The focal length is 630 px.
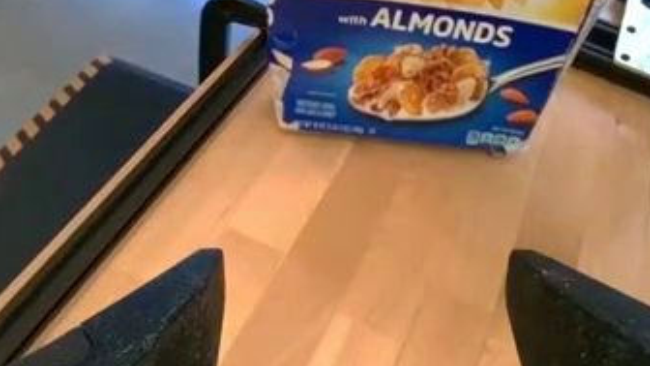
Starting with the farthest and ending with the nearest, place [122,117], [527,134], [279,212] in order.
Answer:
[122,117] → [527,134] → [279,212]

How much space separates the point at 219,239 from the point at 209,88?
13.8 cm

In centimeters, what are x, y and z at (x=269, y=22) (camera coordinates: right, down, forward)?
(-4.0, -11.5, 44.2)

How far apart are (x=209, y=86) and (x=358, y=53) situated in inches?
5.00

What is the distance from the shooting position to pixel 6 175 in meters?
1.458

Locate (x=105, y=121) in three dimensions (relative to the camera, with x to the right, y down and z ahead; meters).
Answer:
(-0.577, -0.163, 1.618)

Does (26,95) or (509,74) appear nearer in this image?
(509,74)

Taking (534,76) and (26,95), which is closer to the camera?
(534,76)

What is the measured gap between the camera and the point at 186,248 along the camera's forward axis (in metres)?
0.420

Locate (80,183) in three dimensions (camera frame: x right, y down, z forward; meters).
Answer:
(-0.588, 0.000, 1.482)

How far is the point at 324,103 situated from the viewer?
488 millimetres

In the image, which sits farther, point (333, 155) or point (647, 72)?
point (647, 72)

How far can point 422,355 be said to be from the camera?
0.401 metres

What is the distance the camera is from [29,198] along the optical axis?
1.429m

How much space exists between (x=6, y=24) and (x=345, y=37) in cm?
172.5

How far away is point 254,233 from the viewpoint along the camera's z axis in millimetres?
438

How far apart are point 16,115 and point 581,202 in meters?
1.509

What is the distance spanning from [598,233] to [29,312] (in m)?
0.407

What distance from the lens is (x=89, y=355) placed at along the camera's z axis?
0.067 meters

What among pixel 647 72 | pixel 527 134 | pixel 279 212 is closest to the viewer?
pixel 279 212

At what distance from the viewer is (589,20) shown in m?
0.441

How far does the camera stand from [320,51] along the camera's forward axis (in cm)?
45.9

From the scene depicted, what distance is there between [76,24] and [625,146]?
173.5 centimetres
